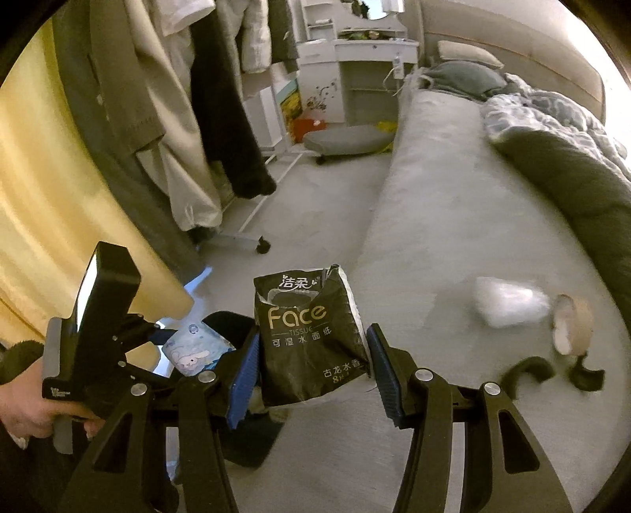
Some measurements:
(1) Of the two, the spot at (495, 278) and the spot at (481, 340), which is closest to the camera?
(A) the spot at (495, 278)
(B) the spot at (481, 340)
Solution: B
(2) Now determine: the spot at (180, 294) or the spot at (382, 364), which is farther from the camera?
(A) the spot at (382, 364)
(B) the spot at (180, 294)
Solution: B
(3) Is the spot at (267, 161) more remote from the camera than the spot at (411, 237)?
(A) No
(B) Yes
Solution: B
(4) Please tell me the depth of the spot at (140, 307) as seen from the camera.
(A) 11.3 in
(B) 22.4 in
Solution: B
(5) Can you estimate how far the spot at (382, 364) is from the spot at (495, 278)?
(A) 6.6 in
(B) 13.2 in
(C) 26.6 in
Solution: A
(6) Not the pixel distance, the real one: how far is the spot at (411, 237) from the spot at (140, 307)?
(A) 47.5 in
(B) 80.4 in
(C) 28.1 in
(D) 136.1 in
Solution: C
